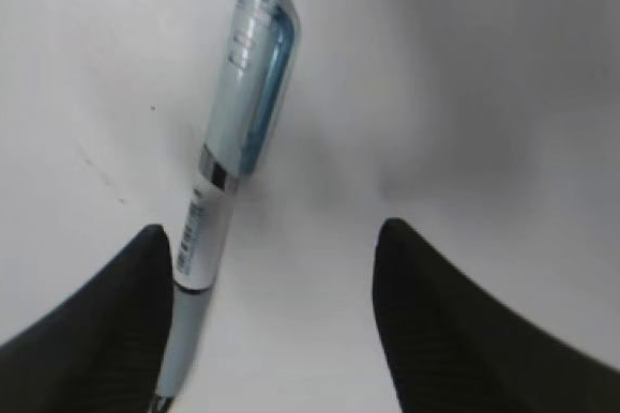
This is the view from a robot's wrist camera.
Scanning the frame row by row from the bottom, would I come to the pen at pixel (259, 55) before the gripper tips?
no

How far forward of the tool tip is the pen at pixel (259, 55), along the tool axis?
0.020 metres

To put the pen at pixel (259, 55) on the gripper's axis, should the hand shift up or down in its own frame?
up

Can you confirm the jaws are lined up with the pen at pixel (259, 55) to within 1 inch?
no

